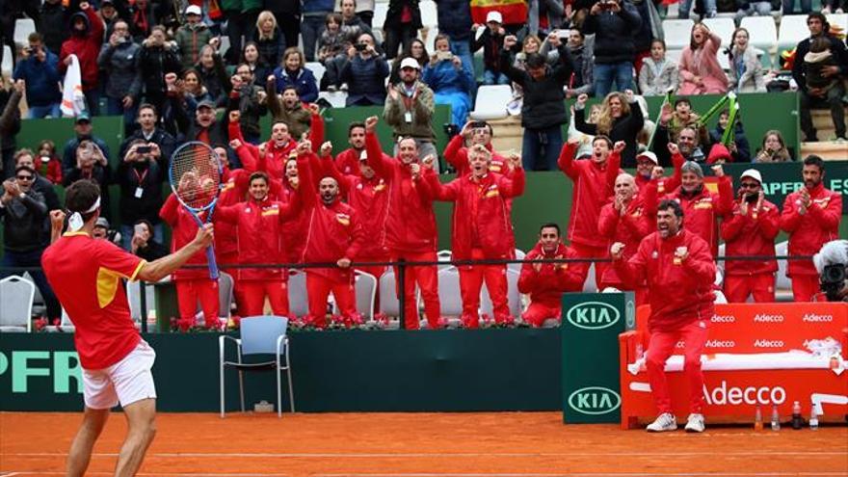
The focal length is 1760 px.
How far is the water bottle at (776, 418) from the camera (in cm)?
1553.9
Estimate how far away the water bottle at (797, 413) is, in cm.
1550.8
